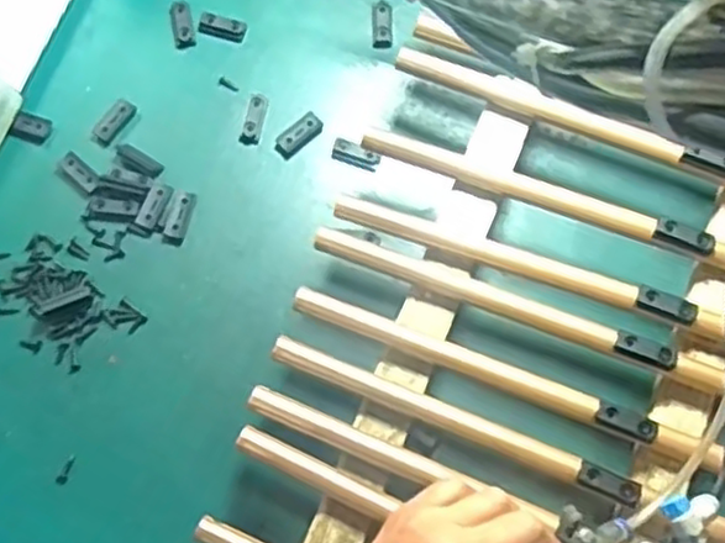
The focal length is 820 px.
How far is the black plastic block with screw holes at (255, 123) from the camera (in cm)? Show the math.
Edge pixels: (260, 94), (247, 145)
Real size ~ 3.9 cm
Size in the image = sqrt((260 - 247)**2 + (145 - 94)**2) = 53 px
Distance from the camera = focal length * real size / size in the image = 820 * 3.9 / 53 = 60.3 cm
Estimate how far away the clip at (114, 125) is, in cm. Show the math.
Edge pixels: (130, 102), (95, 142)
Real size ~ 4.0 cm
Size in the image = sqrt((130 - 95)**2 + (142 - 102)**2) = 53 px
Distance from the camera = focal length * real size / size in the image = 820 * 4.0 / 53 = 61.9 cm
